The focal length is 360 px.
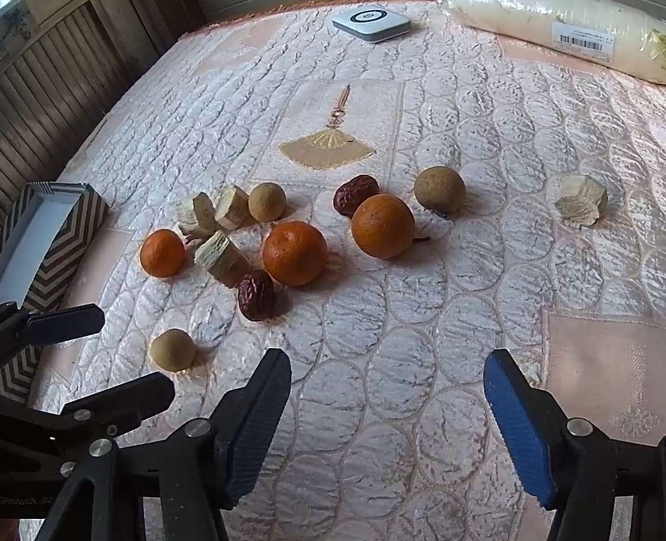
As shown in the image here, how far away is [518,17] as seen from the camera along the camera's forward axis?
9.37 inches

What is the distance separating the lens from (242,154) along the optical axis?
274mm

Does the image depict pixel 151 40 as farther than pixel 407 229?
Yes

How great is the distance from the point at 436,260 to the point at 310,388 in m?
0.09

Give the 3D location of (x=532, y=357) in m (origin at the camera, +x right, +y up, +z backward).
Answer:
(0.090, -0.041, -0.143)

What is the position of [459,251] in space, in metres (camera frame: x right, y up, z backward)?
(0.066, 0.010, -0.181)

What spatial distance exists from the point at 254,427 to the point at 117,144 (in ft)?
1.38

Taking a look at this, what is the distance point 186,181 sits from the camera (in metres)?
0.27

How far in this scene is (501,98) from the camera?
23.4 cm

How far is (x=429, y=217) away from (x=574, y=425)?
147mm

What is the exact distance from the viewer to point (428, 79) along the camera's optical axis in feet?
0.87

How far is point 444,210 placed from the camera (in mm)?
186

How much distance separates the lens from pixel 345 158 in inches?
9.37

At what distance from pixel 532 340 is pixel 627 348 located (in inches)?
2.07

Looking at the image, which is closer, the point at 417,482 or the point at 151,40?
the point at 417,482

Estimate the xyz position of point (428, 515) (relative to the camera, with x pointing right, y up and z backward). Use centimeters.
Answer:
(3.7, -10.5, -12.2)

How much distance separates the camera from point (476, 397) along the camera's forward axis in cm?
14.3

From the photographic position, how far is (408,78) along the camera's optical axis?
27.2 cm

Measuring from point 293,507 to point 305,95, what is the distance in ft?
1.00

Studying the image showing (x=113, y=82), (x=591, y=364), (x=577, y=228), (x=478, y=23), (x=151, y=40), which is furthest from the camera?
(x=151, y=40)

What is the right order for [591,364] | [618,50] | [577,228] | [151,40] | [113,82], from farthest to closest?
[151,40]
[113,82]
[618,50]
[577,228]
[591,364]

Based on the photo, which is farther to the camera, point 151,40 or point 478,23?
point 151,40
